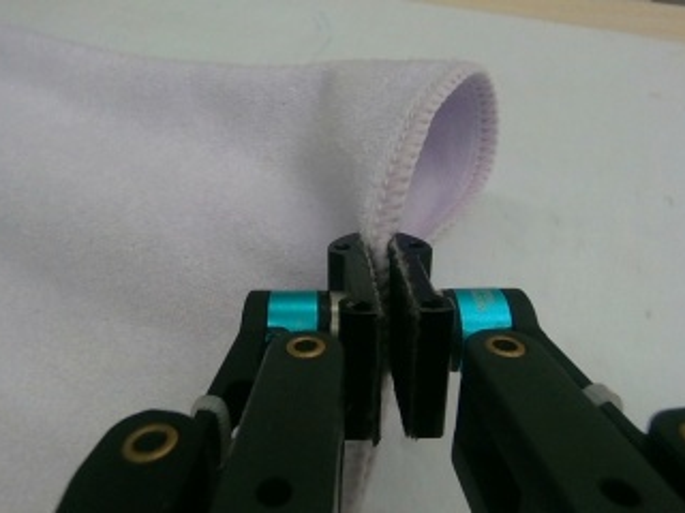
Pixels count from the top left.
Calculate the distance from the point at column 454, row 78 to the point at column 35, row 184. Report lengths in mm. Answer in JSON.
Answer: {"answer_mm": 163}
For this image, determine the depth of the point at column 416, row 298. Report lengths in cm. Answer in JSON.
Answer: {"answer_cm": 8.1}
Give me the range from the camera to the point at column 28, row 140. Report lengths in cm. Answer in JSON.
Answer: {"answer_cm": 19.0}
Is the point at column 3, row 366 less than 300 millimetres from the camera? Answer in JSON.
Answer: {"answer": true}
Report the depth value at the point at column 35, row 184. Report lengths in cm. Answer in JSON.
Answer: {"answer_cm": 18.0}
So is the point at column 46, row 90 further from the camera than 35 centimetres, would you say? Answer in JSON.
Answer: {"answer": false}
